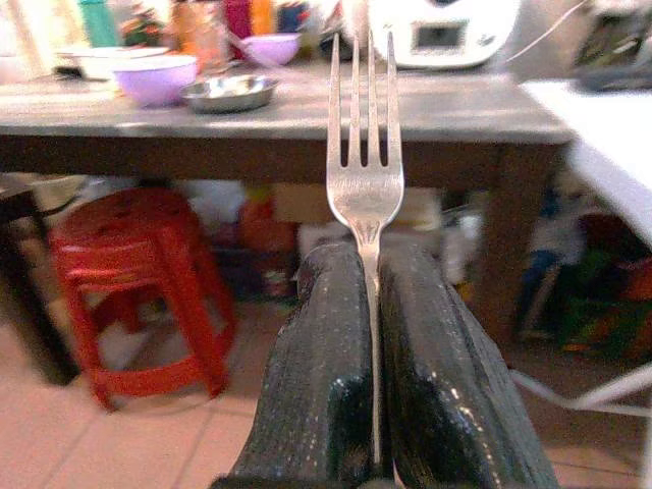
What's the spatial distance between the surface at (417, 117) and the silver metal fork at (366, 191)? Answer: about 45.9cm
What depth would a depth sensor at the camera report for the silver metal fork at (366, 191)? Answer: about 11.9cm
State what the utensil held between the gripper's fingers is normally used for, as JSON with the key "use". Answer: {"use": "picking up and eating food"}
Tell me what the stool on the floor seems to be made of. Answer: The stool seems to be made of plastic.
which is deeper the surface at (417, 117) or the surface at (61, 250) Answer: the surface at (61, 250)
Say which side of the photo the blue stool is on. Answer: The stool is red, on the left.
